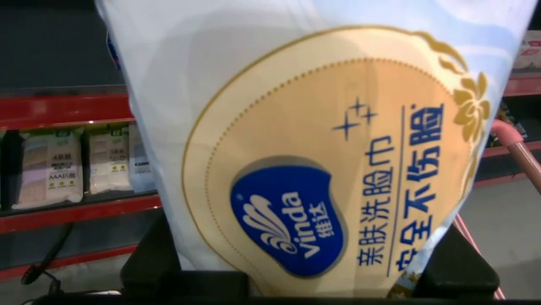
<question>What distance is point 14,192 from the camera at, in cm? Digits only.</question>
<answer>61.9</answer>
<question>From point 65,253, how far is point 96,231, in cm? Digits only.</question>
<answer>11.0</answer>
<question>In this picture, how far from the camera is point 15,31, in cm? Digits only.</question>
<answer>34.4</answer>
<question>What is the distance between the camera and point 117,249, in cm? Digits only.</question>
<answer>92.8</answer>
